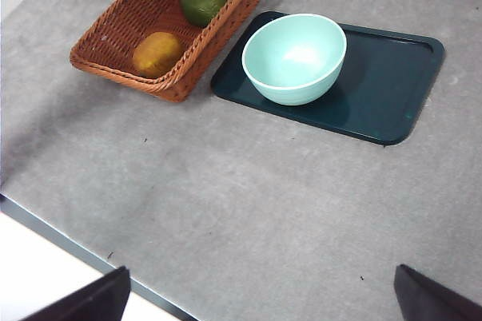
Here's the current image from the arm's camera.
> Getting the bowl near column 293, row 56 to the tray near column 376, row 99 means moving it which way on screen, right or left?
Right.
> Advancing 6.4 inches: do the gripper fingertips stop short of the tray near column 376, row 99? (yes/no)
Yes.
> Does pushing the gripper 8 inches ahead make its fingertips overshoot the bowl near column 293, row 56? (yes/no)
No.
